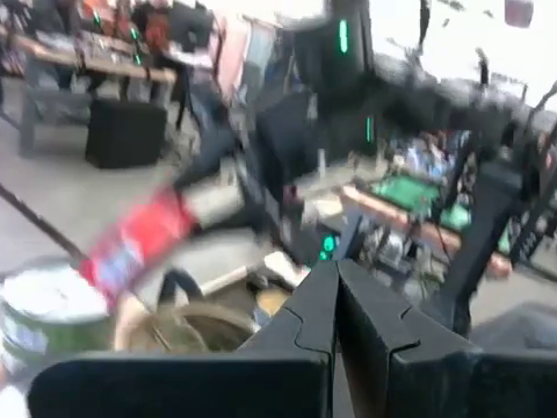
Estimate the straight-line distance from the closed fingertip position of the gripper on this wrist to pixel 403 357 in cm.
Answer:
5.3

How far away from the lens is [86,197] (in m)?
2.865

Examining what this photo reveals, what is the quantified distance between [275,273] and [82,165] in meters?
3.122

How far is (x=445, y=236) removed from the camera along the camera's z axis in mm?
1588

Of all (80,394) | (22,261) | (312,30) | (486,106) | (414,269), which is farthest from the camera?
(414,269)

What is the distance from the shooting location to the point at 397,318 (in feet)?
0.221

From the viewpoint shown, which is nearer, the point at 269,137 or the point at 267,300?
the point at 269,137

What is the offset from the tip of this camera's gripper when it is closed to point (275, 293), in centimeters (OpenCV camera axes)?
(-2.2, 14.8, 64.6)

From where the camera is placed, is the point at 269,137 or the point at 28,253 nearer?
the point at 269,137

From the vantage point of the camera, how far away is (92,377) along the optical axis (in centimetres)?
3.5

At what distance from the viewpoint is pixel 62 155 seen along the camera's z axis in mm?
3459

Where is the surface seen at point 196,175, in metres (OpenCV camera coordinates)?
(-0.063, -0.026, 0.296)

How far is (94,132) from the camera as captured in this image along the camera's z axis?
3.438 m

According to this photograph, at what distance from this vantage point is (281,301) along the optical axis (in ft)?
2.383

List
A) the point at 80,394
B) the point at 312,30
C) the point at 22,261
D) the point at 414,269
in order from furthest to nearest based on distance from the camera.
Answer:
the point at 414,269 > the point at 22,261 > the point at 312,30 > the point at 80,394

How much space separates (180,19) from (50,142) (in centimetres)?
185.8

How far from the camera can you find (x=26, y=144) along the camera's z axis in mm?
3349

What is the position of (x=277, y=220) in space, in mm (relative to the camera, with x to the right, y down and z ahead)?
(0, 8, 286)

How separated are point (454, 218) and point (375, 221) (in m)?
0.434

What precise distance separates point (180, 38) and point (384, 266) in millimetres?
3347

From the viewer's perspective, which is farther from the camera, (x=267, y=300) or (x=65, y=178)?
(x=65, y=178)

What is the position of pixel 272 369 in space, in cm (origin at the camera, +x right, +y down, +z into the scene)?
(-0.1, 1.5, 3.4)

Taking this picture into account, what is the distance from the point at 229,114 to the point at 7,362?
0.254m

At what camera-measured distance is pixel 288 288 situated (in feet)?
2.618

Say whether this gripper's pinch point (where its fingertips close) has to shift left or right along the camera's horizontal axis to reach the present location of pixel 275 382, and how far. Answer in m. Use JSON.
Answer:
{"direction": "left", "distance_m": 0.018}

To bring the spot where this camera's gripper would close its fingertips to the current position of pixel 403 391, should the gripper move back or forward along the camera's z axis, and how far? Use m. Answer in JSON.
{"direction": "back", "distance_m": 0.055}

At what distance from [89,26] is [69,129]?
40.66 inches
